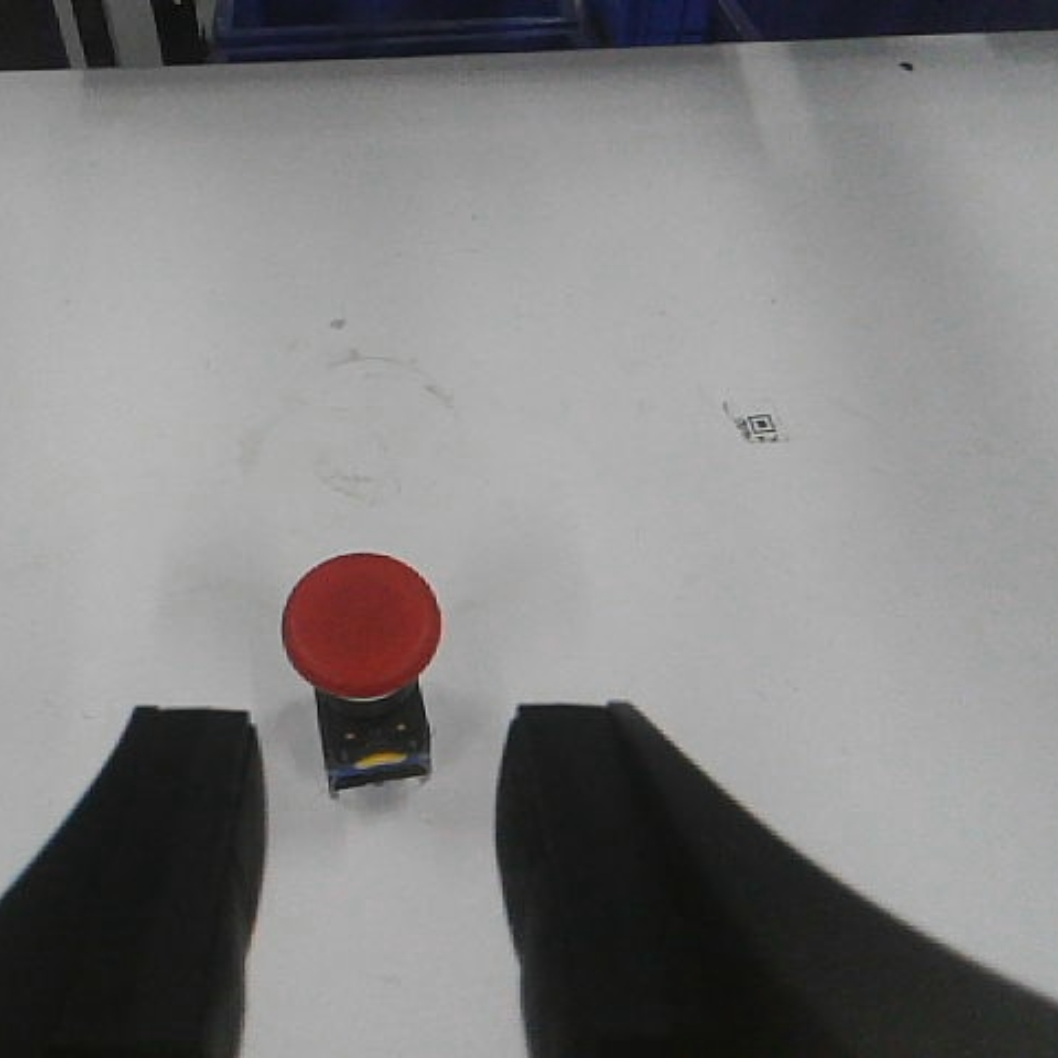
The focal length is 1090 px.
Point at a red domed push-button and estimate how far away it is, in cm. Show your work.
Position in the image: (362, 622)
Edges: (307, 680), (432, 655)
Span in pixels = sqrt((432 - 307)**2 + (680 - 655)**2) = 127 px
Actual span ~ 3.0 cm
Distance from the camera = focal length * actual span / span in pixels = 1090 * 3.0 / 127 = 25.7 cm
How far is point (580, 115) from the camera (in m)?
0.492
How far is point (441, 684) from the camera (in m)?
0.338
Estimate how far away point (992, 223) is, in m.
0.453
